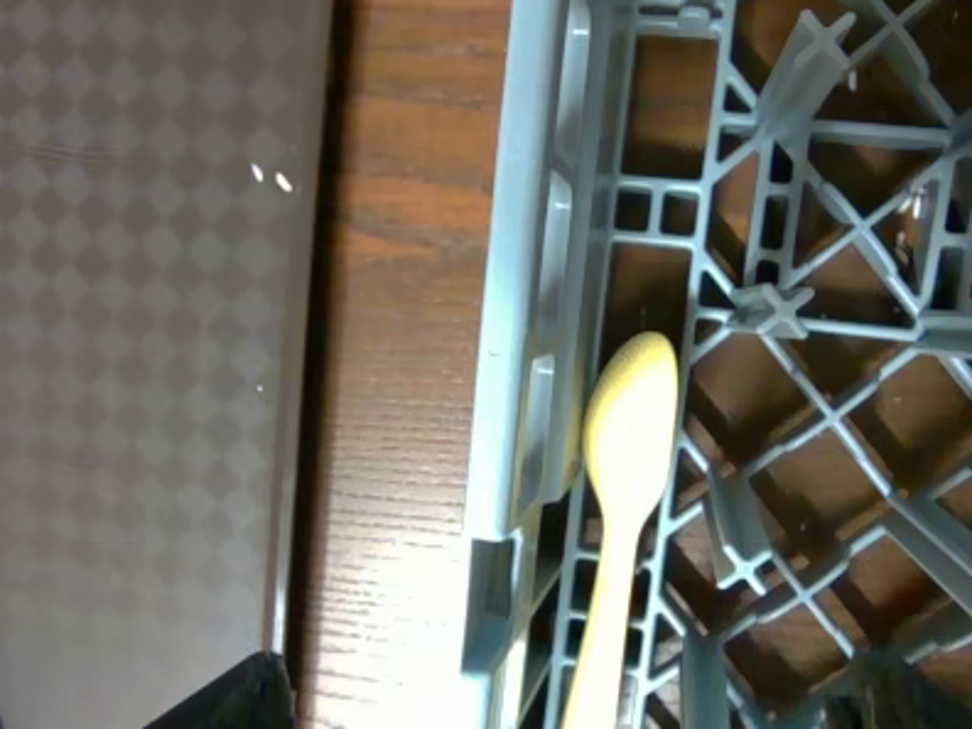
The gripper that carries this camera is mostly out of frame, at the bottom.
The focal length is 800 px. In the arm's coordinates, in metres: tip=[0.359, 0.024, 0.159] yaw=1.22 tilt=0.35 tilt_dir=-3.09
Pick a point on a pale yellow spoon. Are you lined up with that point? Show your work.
Pale yellow spoon: pixel (634, 408)
Spot straight below the gripper: (621, 502)
Offset right in the picture ≈ 0.003 m
Offset up in the picture ≈ 0.027 m
Picture right, in the arm's axes = (cos(yaw), sin(yaw)) = (cos(1.22), sin(1.22)) = (0.344, 0.939)
Picture up, in the arm's axes = (-sin(yaw), cos(yaw)) = (-0.939, 0.344)
Move = offset right · picture right + offset up · picture up = 0.003 · (0.344, 0.939) + 0.027 · (-0.939, 0.344) = (-0.024, 0.012) m
Goal = tip + move = (0.359, 0.024) + (-0.024, 0.012) = (0.335, 0.036) m
Length of the move = √((-0.024)² + 0.012²) = 0.027 m
Lined up (within 0.02 m)? 0.027 ≥ 0.02, so no
